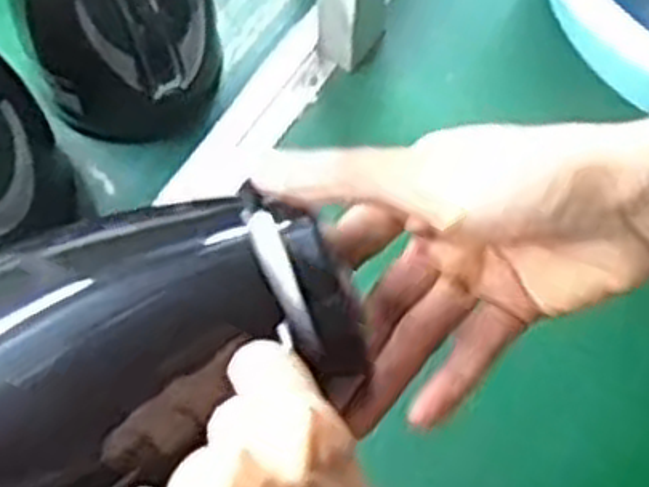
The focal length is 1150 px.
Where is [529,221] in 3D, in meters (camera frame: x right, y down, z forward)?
(0.067, -0.007, 0.377)

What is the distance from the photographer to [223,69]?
823mm

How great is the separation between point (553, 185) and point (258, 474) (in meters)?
0.134

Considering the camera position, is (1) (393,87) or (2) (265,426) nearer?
(2) (265,426)

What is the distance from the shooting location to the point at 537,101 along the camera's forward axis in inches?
30.61

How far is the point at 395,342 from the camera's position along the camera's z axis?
0.441 metres

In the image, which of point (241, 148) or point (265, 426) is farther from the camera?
point (241, 148)

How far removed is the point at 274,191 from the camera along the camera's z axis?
0.391 meters

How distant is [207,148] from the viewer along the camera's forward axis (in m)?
0.759

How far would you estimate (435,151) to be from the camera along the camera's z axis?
398mm

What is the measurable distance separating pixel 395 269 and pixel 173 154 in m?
0.371

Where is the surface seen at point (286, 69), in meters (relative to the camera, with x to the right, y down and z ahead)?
(-0.027, -0.122, 0.796)

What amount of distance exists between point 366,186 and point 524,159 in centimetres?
5.4

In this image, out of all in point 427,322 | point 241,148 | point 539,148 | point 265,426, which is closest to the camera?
point 265,426

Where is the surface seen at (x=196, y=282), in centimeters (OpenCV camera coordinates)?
(-4.5, 1.4, 40.2)

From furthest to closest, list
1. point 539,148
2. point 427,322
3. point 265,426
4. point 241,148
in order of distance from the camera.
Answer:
point 241,148 > point 427,322 > point 539,148 > point 265,426

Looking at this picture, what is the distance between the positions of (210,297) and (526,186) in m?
0.115

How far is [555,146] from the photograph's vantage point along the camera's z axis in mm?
385

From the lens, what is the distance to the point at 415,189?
38.4 centimetres

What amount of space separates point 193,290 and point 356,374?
6.5 centimetres

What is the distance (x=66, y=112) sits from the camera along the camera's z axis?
77.4 centimetres

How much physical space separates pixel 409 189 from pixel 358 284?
0.073 metres

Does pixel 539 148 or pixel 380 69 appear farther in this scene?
pixel 380 69
